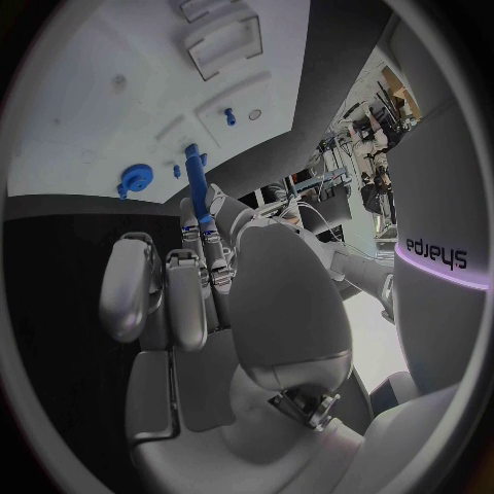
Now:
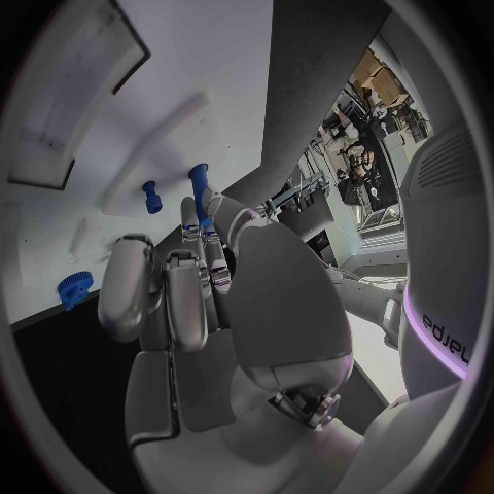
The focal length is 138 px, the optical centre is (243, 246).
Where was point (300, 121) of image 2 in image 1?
[321, 103]
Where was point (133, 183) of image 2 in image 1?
[221, 105]
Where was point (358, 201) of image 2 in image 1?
[379, 209]
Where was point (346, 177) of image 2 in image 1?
[370, 182]
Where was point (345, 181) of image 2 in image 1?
[369, 186]
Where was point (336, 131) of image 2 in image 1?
[365, 134]
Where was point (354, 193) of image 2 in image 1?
[376, 201]
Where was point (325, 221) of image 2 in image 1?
[343, 217]
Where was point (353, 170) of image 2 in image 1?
[379, 176]
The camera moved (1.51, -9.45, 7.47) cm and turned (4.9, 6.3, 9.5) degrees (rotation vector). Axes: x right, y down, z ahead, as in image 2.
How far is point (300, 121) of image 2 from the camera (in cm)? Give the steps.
Same point in image 1: (321, 103)
Lens distortion: too large to triangulate
Estimated depth ≈ 15.8 cm
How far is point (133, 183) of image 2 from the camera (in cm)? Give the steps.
Same point in image 1: (221, 105)
Lens distortion: too large to triangulate
Estimated depth ≈ 8.3 cm
